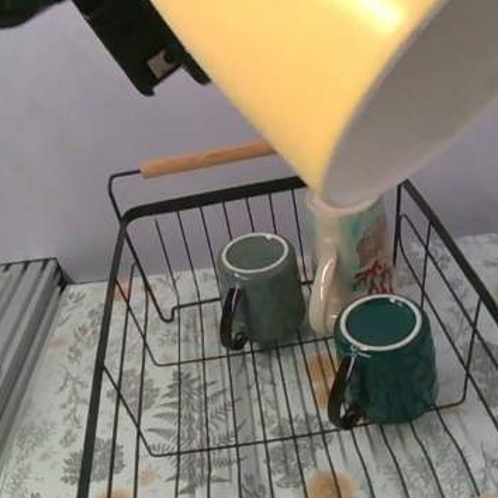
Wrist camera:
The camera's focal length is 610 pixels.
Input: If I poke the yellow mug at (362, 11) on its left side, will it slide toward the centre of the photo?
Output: no
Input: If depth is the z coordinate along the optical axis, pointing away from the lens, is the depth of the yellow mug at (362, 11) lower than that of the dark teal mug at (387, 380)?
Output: yes
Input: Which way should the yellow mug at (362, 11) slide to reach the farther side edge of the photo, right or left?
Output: left
